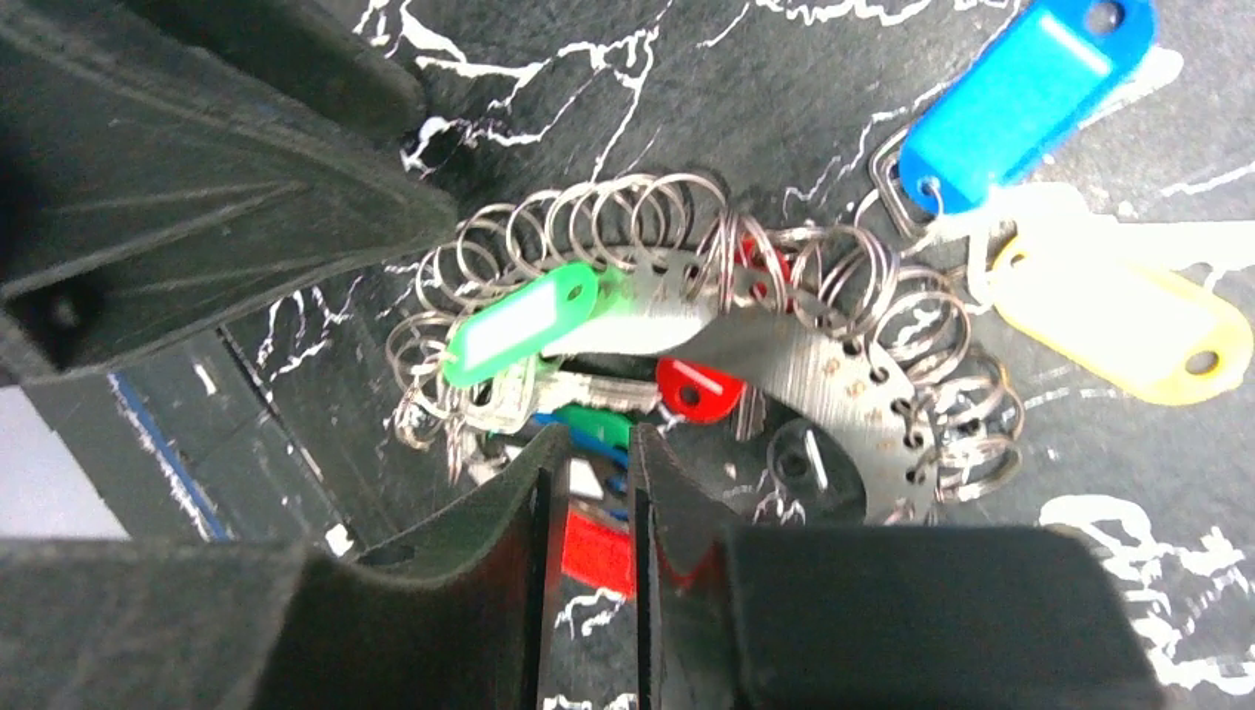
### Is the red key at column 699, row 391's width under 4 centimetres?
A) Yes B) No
A

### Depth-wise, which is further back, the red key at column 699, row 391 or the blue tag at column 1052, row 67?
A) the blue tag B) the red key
B

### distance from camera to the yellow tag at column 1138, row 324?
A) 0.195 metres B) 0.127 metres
B

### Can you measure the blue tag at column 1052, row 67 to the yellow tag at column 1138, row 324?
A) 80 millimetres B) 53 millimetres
B

